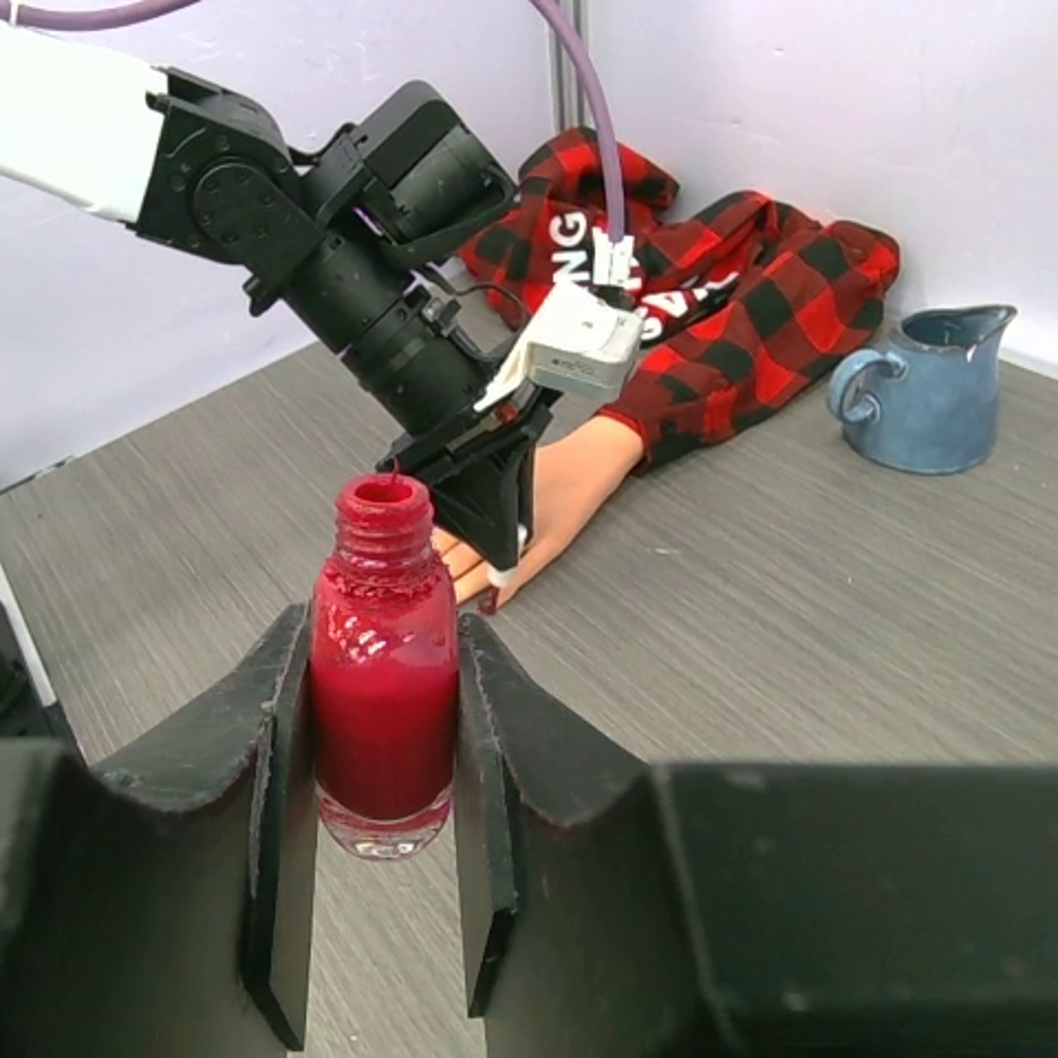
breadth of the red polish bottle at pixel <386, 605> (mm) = 19
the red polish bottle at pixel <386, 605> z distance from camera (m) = 0.108
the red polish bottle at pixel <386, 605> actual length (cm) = 5.4
